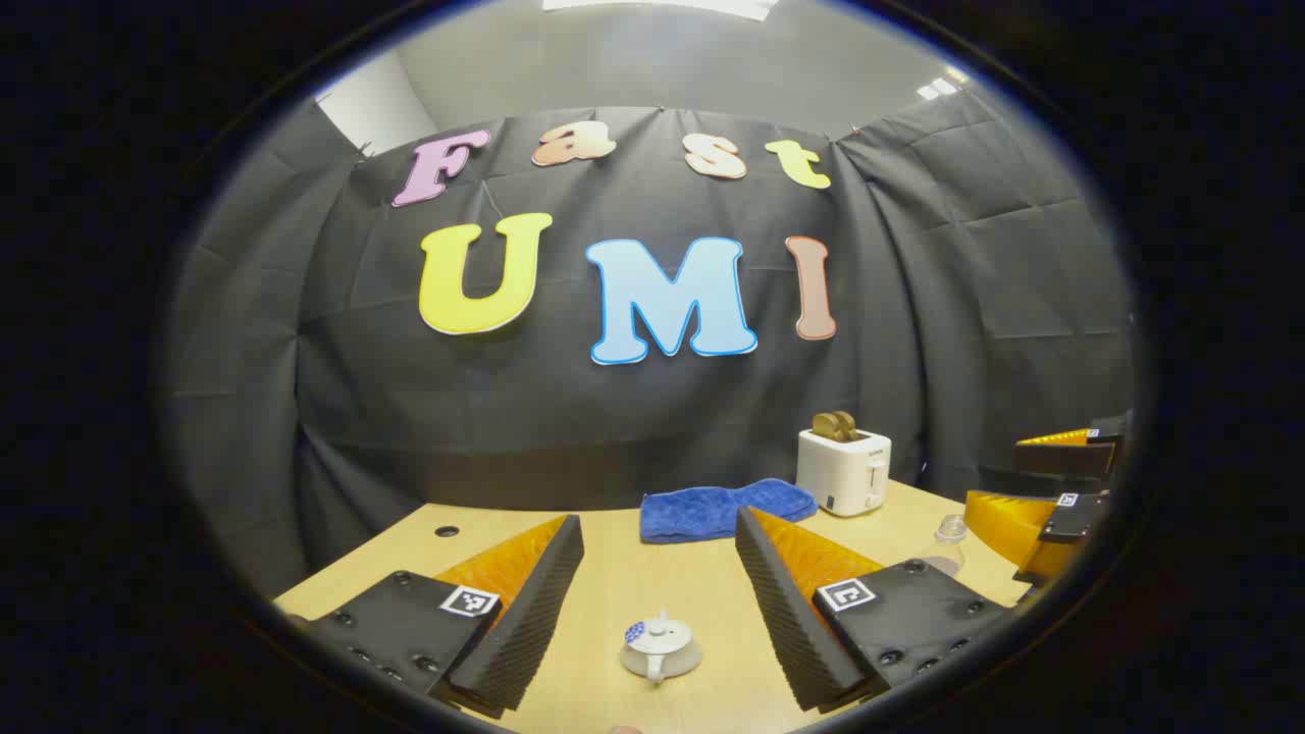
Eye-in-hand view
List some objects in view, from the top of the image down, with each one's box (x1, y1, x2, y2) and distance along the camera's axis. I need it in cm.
- yellow letter U: [418, 213, 552, 334], 63.8 cm
- brown letter I: [785, 237, 836, 340], 74.4 cm
- blue letter M: [586, 238, 758, 365], 72.6 cm
- white toaster: [796, 429, 891, 516], 51.3 cm
- blue towel: [640, 478, 818, 543], 61.7 cm

